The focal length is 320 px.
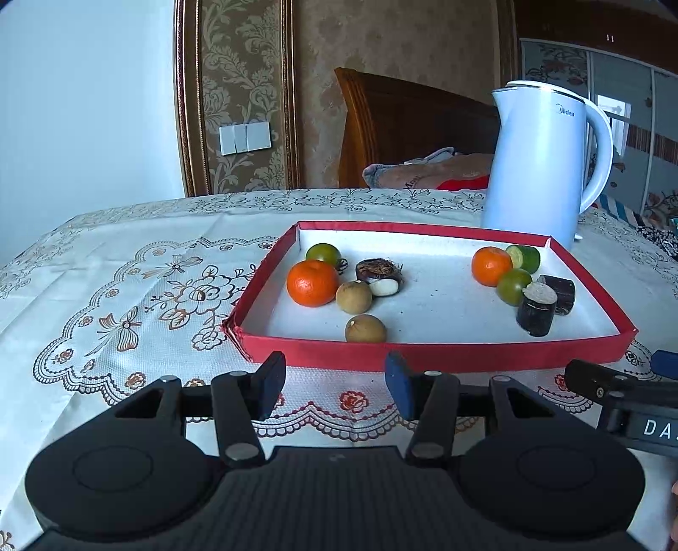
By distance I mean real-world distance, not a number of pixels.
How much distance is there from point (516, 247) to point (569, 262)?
7.6cm

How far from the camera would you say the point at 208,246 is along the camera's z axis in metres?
0.396

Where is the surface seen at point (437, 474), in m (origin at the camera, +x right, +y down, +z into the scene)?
(0.020, 0.038, 0.052)

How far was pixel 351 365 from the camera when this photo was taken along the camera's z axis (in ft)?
0.666

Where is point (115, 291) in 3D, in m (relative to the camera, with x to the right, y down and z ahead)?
(-0.250, 0.011, 0.299)

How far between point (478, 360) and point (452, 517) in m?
0.169

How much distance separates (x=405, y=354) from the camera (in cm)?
19.0

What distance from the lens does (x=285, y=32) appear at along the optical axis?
81.5 cm

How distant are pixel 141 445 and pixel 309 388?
0.150m

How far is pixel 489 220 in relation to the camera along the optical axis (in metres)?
0.412

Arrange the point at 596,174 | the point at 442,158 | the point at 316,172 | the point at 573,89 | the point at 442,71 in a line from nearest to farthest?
the point at 596,174 < the point at 316,172 < the point at 442,158 < the point at 442,71 < the point at 573,89

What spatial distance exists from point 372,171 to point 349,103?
0.286 meters

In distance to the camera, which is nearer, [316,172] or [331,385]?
[331,385]

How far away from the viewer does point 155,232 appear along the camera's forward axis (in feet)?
1.488

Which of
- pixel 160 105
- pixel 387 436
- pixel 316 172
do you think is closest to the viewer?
pixel 387 436

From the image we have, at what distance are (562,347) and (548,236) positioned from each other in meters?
0.207

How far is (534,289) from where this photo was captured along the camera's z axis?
229 millimetres

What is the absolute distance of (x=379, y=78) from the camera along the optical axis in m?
1.172

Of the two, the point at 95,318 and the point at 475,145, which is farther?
the point at 475,145

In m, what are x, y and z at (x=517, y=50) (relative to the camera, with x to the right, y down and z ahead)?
(1.900, -2.415, 2.222)

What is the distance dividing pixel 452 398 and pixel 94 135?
40.53 inches

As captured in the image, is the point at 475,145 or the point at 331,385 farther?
the point at 475,145

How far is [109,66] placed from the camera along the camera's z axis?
56.8 cm
